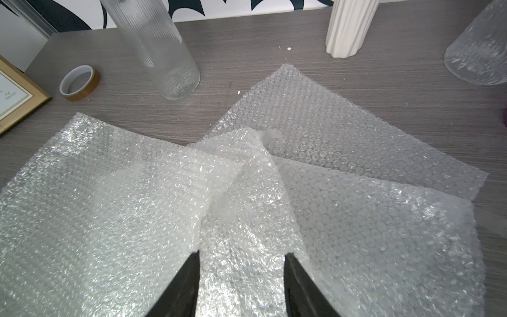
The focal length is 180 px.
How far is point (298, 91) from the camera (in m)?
0.288
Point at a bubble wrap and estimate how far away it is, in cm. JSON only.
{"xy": [104, 203], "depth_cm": 27.4}
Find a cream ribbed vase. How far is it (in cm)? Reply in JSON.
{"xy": [352, 13], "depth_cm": 24.8}
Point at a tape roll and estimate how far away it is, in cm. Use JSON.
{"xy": [74, 96], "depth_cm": 38.7}
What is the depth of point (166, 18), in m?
0.270
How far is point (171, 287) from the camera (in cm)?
6.8
